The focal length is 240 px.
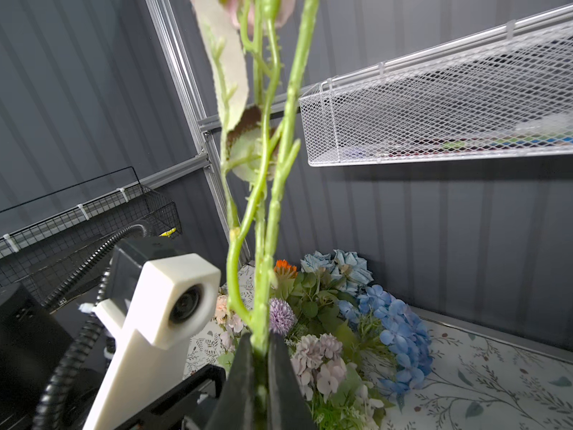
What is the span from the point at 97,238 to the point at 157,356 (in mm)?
556

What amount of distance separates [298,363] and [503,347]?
14.65 inches

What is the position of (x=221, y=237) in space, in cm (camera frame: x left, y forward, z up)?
(23.5, 83.7, -7.3)

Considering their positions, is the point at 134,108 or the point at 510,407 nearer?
the point at 510,407

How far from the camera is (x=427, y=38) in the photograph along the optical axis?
1.202ft

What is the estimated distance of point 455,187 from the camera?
43.9 cm

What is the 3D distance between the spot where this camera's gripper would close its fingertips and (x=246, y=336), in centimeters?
1.3

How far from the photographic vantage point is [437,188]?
45.5 cm

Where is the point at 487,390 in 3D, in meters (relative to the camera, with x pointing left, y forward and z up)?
(-0.308, 0.413, -0.253)

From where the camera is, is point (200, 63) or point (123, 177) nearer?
point (123, 177)

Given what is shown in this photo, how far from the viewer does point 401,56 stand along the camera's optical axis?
38.4 centimetres

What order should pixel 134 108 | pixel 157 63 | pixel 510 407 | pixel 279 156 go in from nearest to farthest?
pixel 279 156 → pixel 510 407 → pixel 134 108 → pixel 157 63

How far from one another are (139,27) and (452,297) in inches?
36.92

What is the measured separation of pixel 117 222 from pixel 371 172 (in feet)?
1.960

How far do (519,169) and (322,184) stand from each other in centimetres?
32.4

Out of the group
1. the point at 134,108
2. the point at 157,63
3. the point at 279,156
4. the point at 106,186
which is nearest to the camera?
the point at 279,156

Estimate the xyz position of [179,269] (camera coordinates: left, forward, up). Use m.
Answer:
(0.046, 0.099, -0.022)

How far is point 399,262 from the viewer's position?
0.565 meters

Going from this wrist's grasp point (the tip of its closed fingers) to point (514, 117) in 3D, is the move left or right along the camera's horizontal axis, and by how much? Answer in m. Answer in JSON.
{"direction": "right", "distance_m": 0.266}

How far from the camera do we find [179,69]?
640 millimetres

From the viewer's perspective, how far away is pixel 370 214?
1.811 feet

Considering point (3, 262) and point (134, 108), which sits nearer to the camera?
point (3, 262)

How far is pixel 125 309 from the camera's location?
10.0cm

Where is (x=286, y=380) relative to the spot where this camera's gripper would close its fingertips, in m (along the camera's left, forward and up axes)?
(-0.010, -0.025, 0.004)

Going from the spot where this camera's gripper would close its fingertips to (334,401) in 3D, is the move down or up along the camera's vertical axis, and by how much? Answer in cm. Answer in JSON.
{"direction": "down", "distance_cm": 18.9}

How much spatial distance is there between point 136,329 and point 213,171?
0.711 meters

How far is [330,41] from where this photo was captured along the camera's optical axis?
0.435 metres
